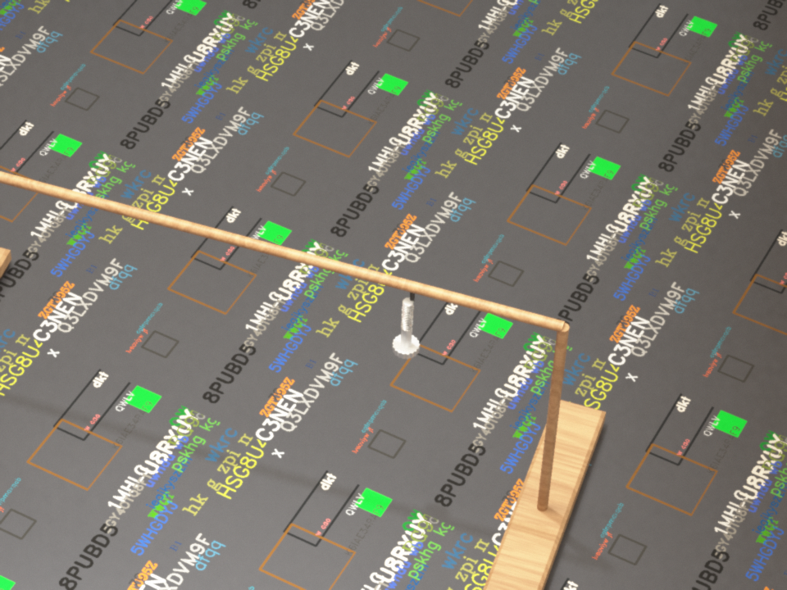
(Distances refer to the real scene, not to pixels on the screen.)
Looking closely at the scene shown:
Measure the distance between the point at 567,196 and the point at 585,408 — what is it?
0.181m

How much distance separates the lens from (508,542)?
1472 mm

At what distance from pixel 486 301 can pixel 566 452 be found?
16.7cm

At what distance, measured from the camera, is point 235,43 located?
1750mm

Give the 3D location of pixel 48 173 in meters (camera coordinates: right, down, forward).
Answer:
(-0.215, -0.076, 1.667)

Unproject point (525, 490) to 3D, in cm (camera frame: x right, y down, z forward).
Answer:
(7.4, 10.9, 149.6)

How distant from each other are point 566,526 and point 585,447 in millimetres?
52

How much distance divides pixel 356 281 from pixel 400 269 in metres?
0.029

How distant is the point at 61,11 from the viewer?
176.6cm

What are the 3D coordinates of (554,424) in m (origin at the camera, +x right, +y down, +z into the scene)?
(0.086, 0.069, 1.429)

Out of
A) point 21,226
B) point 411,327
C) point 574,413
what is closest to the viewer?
point 411,327

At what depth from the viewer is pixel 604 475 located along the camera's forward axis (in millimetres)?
1520

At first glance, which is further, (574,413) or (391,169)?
(391,169)

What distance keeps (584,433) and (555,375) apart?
132 mm

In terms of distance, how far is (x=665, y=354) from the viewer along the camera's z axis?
1.582m

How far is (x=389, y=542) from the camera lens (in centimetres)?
148.5

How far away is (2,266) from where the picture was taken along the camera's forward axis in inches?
63.07

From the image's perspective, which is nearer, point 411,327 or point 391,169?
point 411,327

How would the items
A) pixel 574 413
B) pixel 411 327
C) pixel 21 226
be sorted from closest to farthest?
1. pixel 411 327
2. pixel 574 413
3. pixel 21 226

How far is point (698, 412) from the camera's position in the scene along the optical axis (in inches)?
61.16

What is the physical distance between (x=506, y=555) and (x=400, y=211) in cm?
27.6

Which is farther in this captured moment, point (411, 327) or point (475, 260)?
point (475, 260)

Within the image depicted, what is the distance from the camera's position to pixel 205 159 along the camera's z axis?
1679 mm
